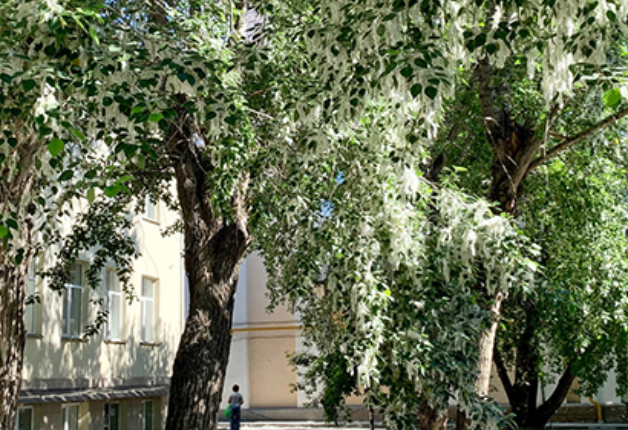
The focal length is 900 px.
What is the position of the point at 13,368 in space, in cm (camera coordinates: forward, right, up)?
(840, -282, -143)

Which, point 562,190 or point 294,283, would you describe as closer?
point 294,283

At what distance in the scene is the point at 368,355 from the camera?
9931 millimetres

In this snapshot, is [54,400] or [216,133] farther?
[54,400]

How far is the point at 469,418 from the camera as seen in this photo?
11004mm

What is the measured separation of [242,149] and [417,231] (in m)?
2.75

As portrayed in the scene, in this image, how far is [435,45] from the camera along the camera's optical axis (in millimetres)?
5972

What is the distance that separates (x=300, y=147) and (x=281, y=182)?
71 cm

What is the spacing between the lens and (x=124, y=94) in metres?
6.20

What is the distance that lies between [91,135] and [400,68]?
7.94 feet

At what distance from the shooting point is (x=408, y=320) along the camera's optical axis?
10.5 meters

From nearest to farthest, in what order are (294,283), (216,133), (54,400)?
(216,133) < (294,283) < (54,400)

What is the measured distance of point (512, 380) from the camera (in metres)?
31.9

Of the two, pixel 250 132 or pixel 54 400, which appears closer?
pixel 250 132

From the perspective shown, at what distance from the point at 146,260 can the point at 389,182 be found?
16.3 metres

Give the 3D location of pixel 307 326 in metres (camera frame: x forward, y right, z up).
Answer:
(12.46, -0.10, -1.53)

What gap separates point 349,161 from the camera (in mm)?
9706

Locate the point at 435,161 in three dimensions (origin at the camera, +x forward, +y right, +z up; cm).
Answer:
(1737, 232, 103)

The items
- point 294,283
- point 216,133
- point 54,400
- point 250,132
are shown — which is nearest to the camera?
point 216,133

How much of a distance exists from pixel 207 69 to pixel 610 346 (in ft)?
67.0

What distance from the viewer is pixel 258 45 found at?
10.1 metres

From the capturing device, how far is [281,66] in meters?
9.47

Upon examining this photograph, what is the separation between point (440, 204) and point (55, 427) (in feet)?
40.5
